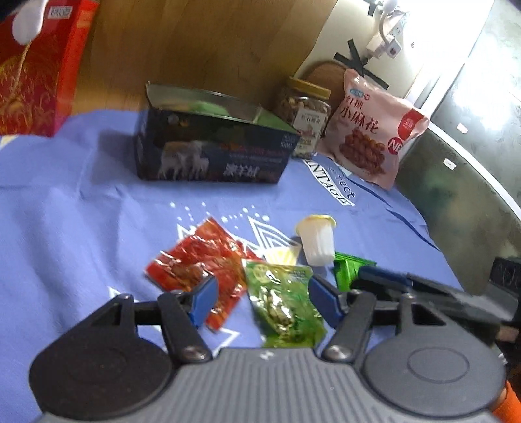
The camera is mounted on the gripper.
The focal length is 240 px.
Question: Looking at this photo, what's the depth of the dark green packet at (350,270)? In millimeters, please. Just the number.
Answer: 248

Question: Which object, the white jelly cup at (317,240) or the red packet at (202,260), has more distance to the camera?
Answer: white jelly cup

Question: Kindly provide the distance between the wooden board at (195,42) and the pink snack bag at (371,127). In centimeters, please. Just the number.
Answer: 40.3

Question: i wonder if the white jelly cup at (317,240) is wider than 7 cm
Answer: No

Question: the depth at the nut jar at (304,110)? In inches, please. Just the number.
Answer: 16.2

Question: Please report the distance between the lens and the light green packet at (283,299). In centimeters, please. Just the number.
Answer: 19.4

